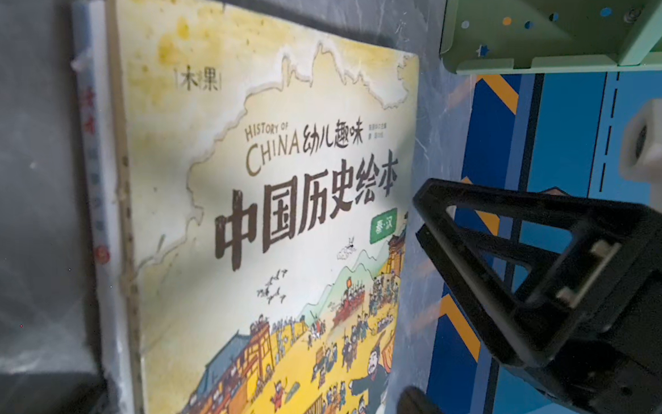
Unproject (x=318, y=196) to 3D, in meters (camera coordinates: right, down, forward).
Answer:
(-0.007, -0.004, 0.162)

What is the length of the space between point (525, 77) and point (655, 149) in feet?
1.407

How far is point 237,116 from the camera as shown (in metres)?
0.110

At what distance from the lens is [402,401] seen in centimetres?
10.3

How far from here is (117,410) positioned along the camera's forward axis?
9.4cm

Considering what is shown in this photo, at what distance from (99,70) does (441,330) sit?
60.9 centimetres

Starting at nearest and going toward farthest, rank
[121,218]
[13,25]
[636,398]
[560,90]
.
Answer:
1. [13,25]
2. [121,218]
3. [636,398]
4. [560,90]

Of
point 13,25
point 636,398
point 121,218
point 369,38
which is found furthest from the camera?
point 369,38

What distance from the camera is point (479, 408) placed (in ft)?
1.925

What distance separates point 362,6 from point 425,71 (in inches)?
5.45

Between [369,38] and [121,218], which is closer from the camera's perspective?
[121,218]

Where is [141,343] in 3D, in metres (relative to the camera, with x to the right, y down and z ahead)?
(-0.048, 0.032, 0.090)

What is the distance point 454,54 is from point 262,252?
288 mm

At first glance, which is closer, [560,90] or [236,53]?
[236,53]

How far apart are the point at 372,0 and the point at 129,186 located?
0.169 m

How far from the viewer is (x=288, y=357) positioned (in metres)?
0.161

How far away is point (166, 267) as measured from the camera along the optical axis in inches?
3.72

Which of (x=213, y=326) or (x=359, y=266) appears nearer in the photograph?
(x=213, y=326)

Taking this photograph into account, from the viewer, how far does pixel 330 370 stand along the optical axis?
200 millimetres

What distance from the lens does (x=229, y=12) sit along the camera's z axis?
0.100 m

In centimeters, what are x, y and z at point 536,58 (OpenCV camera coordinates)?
(14.9, -10.5, 31.9)

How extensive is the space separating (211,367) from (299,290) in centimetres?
5.1

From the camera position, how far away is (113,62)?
72 mm
